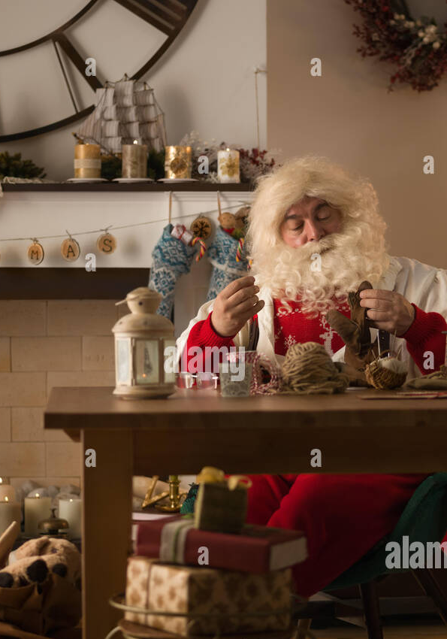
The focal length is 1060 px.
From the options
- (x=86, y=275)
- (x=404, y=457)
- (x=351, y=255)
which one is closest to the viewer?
(x=404, y=457)

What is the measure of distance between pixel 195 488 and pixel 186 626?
1.15 m

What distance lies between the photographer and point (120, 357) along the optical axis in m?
1.84

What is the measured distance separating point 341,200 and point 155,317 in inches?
48.8

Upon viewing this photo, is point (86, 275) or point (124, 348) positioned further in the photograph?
point (86, 275)

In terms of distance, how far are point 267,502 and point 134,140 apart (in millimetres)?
1654

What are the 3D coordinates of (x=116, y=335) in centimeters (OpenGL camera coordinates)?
(-19, -3, -182)

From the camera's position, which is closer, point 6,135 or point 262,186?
point 262,186

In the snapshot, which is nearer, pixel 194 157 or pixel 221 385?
pixel 221 385

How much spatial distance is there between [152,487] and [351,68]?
2.02m

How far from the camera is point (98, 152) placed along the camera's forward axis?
3.65 metres

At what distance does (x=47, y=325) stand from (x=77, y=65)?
95cm

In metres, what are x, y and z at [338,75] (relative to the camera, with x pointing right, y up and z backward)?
(0.48, 1.01, -4.51)

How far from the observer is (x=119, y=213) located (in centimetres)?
365

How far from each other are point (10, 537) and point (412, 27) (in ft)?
9.81

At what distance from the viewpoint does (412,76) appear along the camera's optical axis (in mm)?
4411

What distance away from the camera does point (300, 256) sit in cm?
286

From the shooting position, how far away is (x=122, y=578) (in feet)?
5.42

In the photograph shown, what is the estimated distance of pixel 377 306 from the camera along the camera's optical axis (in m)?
2.25

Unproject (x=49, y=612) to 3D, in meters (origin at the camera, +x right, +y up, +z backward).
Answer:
(-0.33, -0.55, -1.95)

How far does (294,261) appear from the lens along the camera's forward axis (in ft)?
9.38

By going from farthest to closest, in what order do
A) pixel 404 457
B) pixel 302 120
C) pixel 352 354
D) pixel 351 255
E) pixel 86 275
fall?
pixel 302 120
pixel 86 275
pixel 351 255
pixel 352 354
pixel 404 457

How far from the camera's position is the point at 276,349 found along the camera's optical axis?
2817mm
